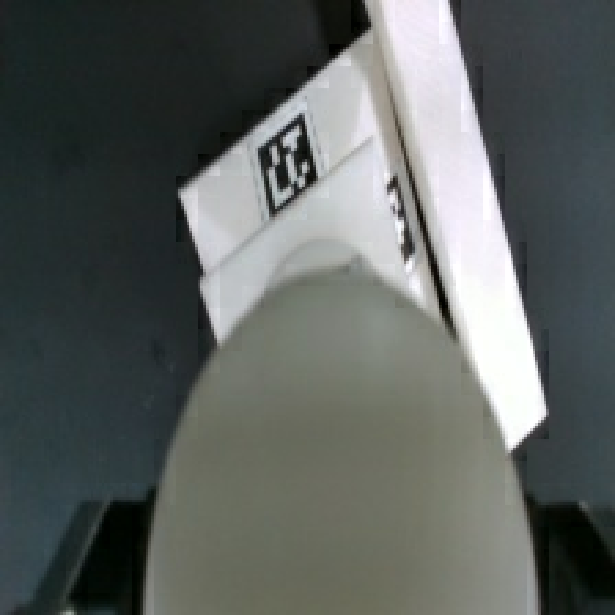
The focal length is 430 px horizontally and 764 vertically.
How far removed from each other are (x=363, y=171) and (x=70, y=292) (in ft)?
0.465

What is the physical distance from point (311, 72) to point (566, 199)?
11.3 cm

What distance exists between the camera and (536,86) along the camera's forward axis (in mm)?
180

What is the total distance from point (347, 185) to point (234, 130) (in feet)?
0.250

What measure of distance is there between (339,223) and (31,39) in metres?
0.141

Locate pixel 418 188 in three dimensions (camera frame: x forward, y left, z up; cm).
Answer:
(16.3, -4.0, 2.4)

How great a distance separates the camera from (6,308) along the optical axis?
0.637ft

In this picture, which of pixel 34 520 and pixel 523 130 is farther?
pixel 34 520

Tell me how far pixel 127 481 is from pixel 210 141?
100mm

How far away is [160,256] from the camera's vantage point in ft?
0.625

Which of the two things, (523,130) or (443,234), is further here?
(523,130)

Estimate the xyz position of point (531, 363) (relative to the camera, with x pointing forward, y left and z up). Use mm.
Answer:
(167, -84, -13)

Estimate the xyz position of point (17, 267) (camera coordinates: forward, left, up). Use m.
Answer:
(0.191, 0.129, 0.009)

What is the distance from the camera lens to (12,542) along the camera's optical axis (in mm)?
212

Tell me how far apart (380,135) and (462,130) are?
0.030m

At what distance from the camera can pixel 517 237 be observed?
0.622ft

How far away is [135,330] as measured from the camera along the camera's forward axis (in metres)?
0.196

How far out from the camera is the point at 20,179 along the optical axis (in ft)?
0.608

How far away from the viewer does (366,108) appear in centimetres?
16.5

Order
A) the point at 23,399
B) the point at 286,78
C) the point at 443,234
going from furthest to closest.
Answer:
1. the point at 23,399
2. the point at 286,78
3. the point at 443,234

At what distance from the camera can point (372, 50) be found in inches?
6.57

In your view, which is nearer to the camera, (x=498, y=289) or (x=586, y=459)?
(x=498, y=289)

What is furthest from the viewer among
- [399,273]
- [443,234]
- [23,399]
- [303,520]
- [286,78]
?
[23,399]
